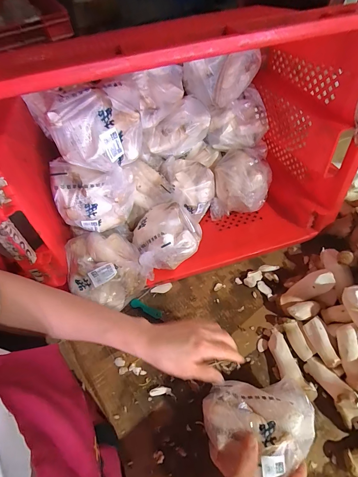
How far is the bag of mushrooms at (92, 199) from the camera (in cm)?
50.8
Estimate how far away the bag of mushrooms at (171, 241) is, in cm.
56.5
